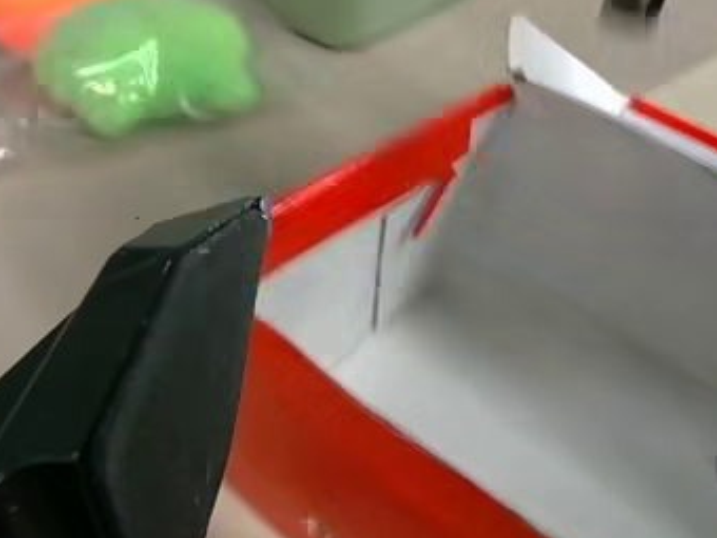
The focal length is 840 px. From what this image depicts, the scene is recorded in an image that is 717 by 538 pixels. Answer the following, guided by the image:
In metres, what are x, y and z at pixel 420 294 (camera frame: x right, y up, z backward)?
(0.022, -0.008, -0.284)

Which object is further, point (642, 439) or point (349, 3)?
point (349, 3)

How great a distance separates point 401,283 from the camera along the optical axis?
10.77 inches

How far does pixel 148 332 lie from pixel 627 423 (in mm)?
210

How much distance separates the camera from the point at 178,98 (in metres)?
0.35

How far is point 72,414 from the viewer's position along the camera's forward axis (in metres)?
0.07

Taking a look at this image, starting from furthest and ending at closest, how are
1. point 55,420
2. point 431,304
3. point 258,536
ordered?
point 431,304, point 258,536, point 55,420

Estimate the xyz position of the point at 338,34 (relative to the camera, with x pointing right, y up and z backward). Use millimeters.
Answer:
(-10, 122, -428)

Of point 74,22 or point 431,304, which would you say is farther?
point 74,22

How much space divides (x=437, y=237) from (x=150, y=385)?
0.692 feet

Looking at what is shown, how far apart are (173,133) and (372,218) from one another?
0.519 ft

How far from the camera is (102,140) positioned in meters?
0.36

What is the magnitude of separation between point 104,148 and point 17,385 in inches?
12.20

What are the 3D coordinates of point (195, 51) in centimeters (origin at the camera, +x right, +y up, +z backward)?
(-6.8, 9.2, -35.3)

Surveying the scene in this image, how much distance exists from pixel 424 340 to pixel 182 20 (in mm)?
186

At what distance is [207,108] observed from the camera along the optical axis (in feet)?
1.17

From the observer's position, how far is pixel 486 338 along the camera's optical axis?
27.5 centimetres

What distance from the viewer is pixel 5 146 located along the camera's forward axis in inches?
13.27

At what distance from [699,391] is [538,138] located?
0.10 m

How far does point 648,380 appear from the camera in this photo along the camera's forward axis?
26.2cm

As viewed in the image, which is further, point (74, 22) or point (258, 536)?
point (74, 22)

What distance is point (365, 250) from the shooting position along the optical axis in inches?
9.87

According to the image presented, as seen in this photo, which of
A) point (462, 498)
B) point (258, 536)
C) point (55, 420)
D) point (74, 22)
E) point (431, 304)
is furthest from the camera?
point (74, 22)
